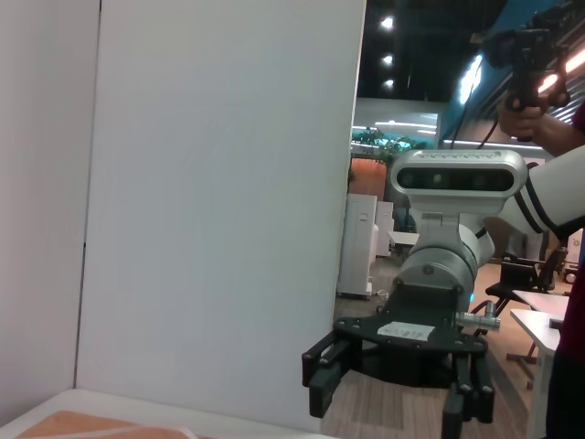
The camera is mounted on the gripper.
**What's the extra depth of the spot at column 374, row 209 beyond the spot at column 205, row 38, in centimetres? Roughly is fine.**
That's about 346 centimetres.

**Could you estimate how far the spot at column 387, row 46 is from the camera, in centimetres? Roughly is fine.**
504 centimetres from the camera.

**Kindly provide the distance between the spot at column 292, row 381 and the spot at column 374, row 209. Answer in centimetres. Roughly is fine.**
I'd say 351 centimetres.

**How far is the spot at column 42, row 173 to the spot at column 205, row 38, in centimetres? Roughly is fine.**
I get 30 centimetres.

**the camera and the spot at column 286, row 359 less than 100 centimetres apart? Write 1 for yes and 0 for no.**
1

